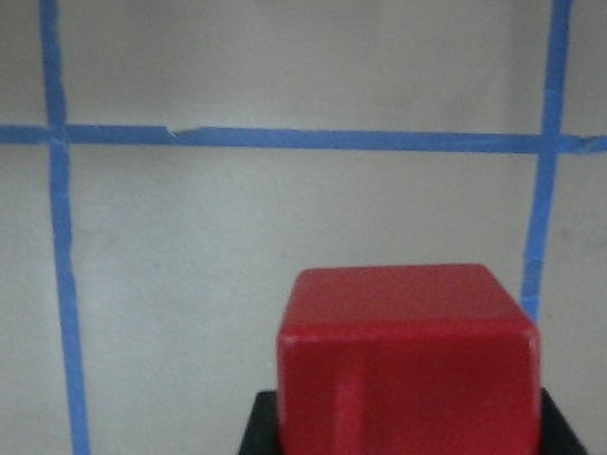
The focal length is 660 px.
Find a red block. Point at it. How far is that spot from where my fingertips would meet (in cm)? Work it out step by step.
Where the fingertips would meet: at (399, 424), depth ≈ 16.0 cm
Red block: at (410, 391), depth ≈ 12.4 cm
Forward = object depth − fingertip depth = 12.4 − 16.0 = -3.6 cm
Right of the fingertips ≈ -0.1 cm
Down from the fingertips ≈ -1.9 cm
Distance = √(forward² + right² + down²) = √((-3.6)² + (-0.1)² + (-1.9)²) = 4.1 cm
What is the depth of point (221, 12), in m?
0.313
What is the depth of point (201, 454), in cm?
37.8
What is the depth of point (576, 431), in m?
0.375
